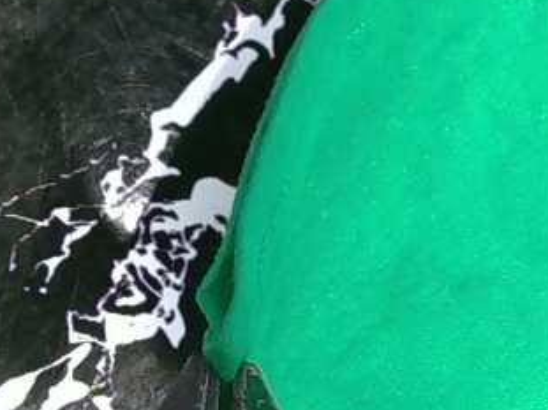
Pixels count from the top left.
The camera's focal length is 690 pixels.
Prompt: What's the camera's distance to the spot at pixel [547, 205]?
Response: 19.4 cm

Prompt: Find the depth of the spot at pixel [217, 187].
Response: 16.4 cm

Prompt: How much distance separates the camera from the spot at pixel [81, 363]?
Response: 15.8 cm

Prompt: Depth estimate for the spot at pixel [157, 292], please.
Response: 16.2 cm

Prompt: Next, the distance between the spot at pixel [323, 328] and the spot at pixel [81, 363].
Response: 6.1 cm

